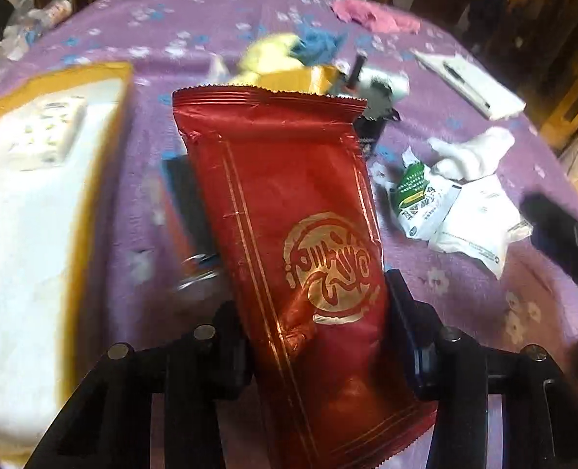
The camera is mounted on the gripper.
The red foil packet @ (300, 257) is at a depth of 3.8 in.
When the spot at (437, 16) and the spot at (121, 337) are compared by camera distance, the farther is the spot at (437, 16).
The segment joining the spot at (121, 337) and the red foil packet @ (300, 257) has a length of 4.4 in.
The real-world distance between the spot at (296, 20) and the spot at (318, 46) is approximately 10.9 in.
